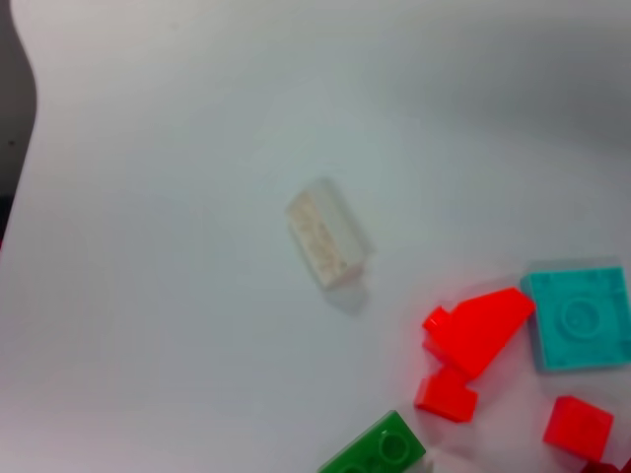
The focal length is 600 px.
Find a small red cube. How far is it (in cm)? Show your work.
Pixel: (577, 426)
Opposite edges: (569, 451), (590, 404)
Apparent size = sqrt((590 - 569)^2 + (451 - 404)^2) = 51 px
Physical size ≈ 1.6 cm
Distance from the camera = focal length * physical size / apparent size = 600 * 1.6 / 51 = 18.8 cm
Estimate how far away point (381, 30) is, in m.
0.234
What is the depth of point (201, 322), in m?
0.201
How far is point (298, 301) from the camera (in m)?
0.203
